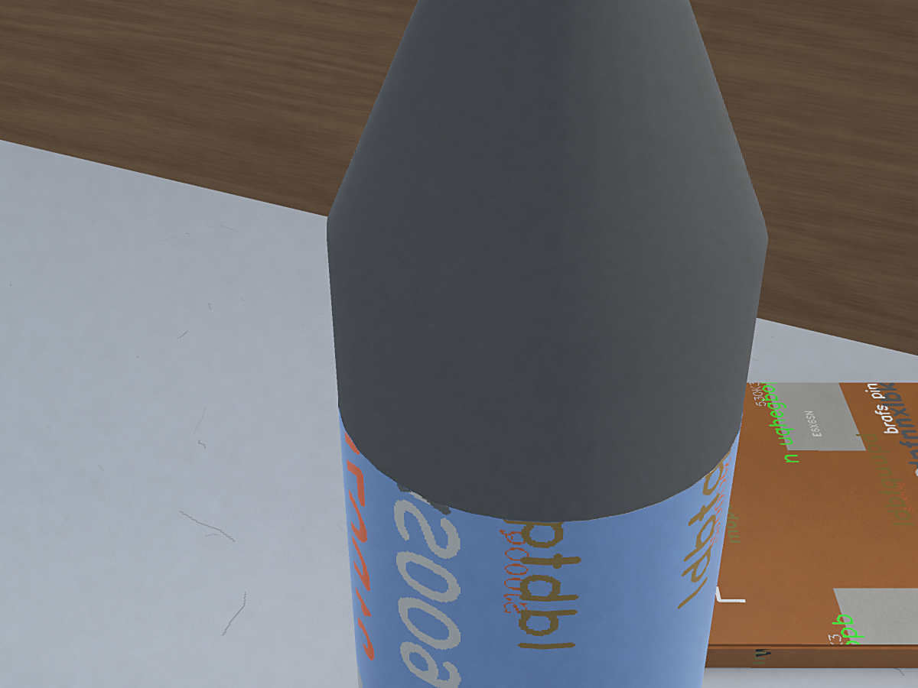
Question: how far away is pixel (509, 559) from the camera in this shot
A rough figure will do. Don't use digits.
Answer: Twenty-two centimetres.

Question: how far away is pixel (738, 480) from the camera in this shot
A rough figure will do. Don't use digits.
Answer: Forty-four centimetres.

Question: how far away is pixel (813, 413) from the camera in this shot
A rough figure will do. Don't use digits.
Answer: Forty-seven centimetres.

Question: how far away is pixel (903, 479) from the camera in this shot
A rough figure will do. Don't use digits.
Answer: Forty-four centimetres.

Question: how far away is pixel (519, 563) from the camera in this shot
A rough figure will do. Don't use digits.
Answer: Twenty-two centimetres.

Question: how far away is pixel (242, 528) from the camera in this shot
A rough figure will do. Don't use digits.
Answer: Forty-three centimetres.

